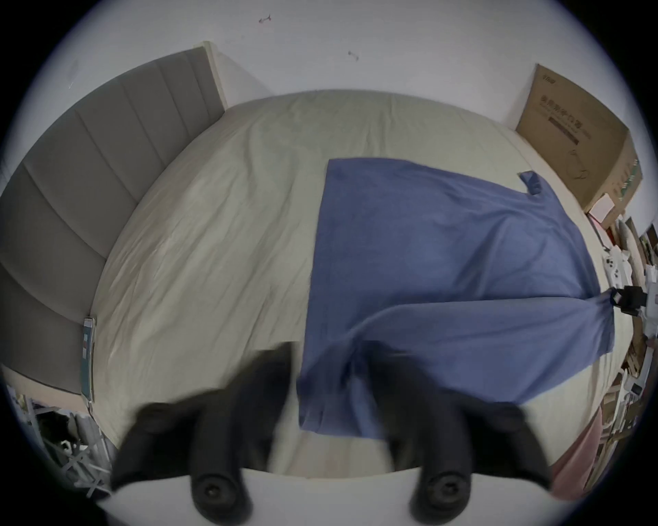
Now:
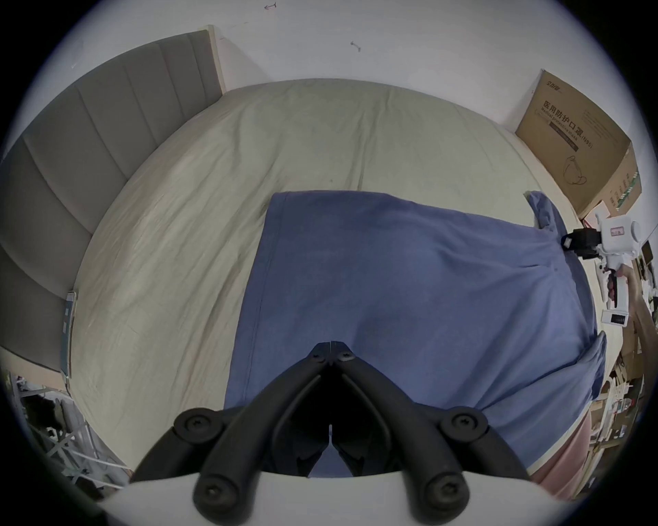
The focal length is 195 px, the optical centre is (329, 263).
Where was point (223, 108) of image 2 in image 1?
[228, 126]
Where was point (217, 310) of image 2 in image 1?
[253, 339]
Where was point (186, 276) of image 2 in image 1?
[216, 307]
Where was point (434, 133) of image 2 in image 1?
[440, 143]
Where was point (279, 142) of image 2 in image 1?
[293, 164]
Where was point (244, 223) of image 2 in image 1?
[270, 252]
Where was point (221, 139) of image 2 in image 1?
[233, 162]
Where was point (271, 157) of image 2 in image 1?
[287, 180]
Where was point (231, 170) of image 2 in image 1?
[248, 195]
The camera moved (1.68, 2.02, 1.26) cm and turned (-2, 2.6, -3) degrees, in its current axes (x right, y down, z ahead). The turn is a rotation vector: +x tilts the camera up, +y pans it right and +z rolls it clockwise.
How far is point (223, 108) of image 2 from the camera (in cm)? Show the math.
Same point in image 1: (228, 126)
Lens distortion: too large to triangulate
Estimated depth ≈ 41.6 cm
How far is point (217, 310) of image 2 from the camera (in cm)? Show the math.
Same point in image 1: (253, 339)
Lens distortion: too large to triangulate
Estimated depth ≈ 15.4 cm
